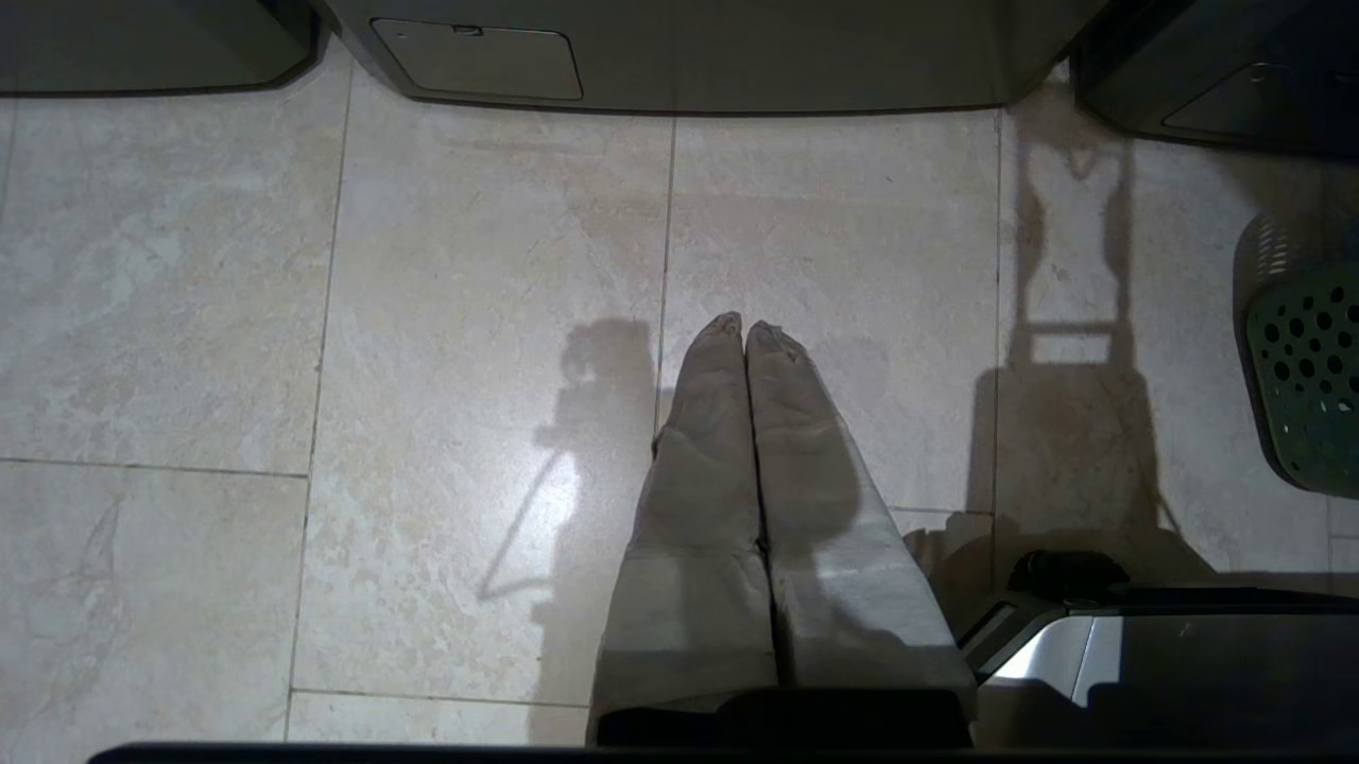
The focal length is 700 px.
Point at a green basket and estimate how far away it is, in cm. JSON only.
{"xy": [1304, 309], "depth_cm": 59.6}
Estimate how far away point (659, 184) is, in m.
0.693
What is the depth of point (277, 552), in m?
0.664
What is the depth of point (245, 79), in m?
0.661
